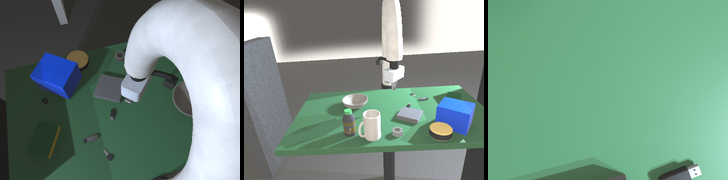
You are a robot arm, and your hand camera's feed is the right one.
Distance of the surface at 570,45 from the lens?
Options: 22 cm | 37 cm | 109 cm | 64 cm
-> 22 cm
Can you tell if the plug near 679,176 is more than 32 cm away from the camera?
Options: No | Yes
-> No
What is the distance between the camera and the surface at 691,102?
Options: 43 cm | 78 cm | 23 cm | 13 cm
-> 23 cm
Could you check if the surface at 580,174 is closer to the camera than 40 cm?
Options: No | Yes
-> Yes
Checking: how far is the surface at 699,82 from my camera right now?
Options: 23 cm | 12 cm
-> 23 cm
